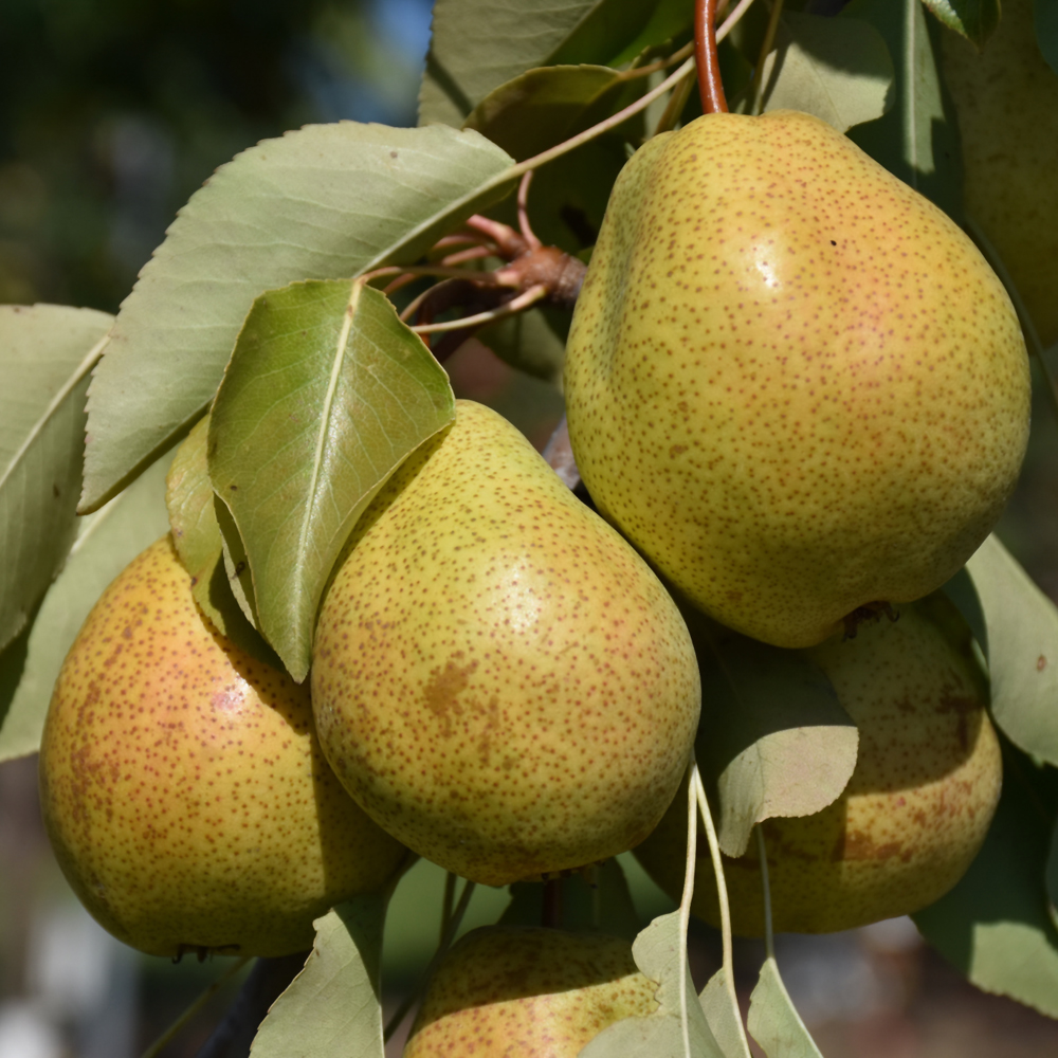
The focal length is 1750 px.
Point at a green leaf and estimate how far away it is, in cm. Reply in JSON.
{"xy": [262, 252], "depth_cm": 29.4}
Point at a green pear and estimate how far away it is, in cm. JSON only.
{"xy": [789, 378], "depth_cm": 26.6}
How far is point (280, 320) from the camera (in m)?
0.28
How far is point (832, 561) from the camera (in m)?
0.27
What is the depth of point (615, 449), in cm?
28.4
